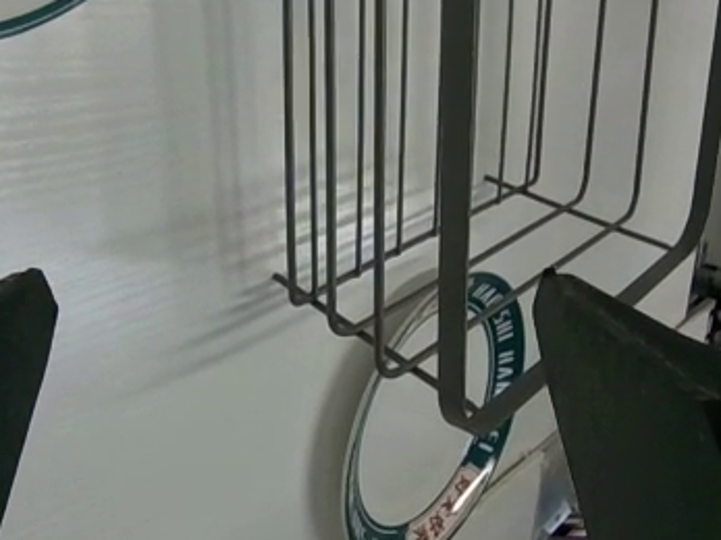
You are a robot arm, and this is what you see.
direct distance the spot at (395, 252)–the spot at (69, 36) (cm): 21
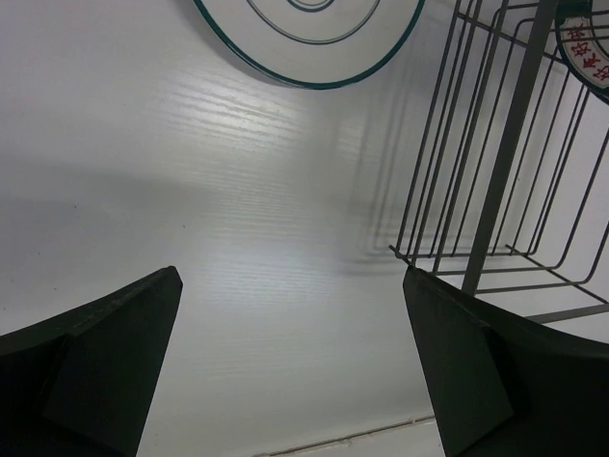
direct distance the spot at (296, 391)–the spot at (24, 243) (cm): 25
